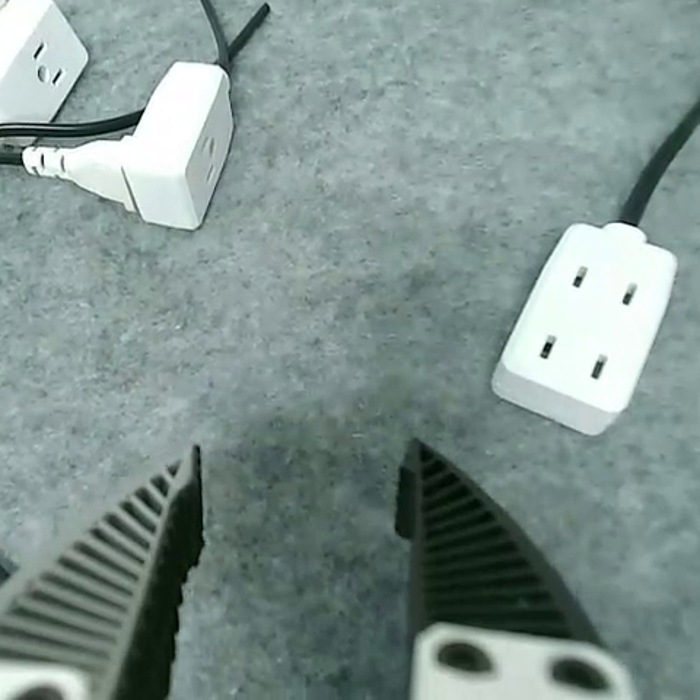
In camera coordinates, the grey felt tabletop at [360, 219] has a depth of 20.9 centimeters.
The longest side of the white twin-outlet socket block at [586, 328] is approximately 5.6 centimeters.
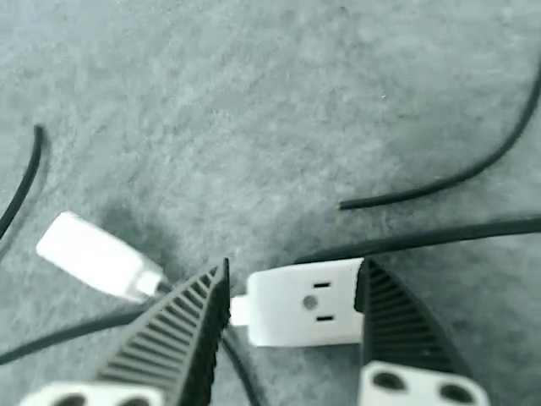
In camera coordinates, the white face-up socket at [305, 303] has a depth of 14.1 centimeters.
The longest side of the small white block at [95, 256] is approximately 5.7 centimeters.
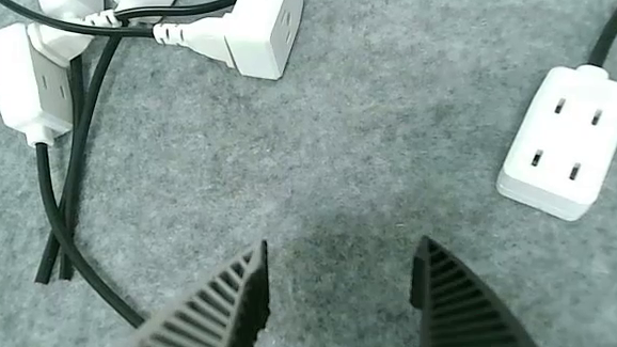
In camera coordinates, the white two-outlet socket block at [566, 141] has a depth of 16.1 centimeters.
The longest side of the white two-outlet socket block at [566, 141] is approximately 5.6 centimeters.
